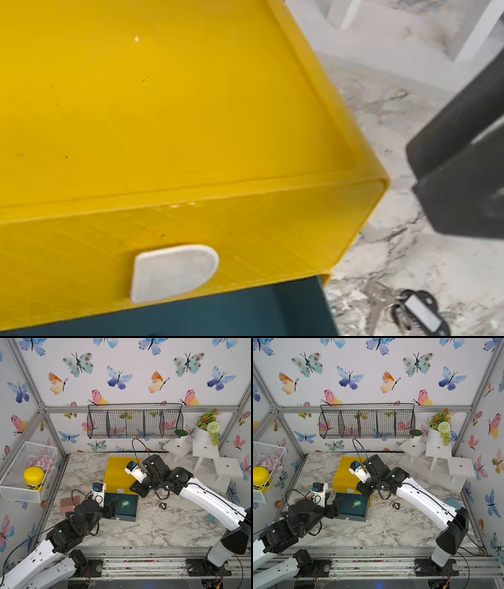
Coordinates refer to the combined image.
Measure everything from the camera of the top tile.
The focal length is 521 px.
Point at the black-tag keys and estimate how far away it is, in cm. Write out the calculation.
Position in the image: (414, 313)
Endpoints: (392, 303), (447, 321)
Size in pixels = √((447 - 392)² + (321 - 303)²) = 58 px
True size ≈ 4.7 cm
Depth = focal length × true size / size in pixels = 521 × 4.7 / 58 = 42.2 cm
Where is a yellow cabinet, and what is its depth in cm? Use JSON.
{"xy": [126, 60], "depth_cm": 24.6}
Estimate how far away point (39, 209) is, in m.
0.18
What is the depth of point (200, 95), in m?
0.24
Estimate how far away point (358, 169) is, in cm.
22.2
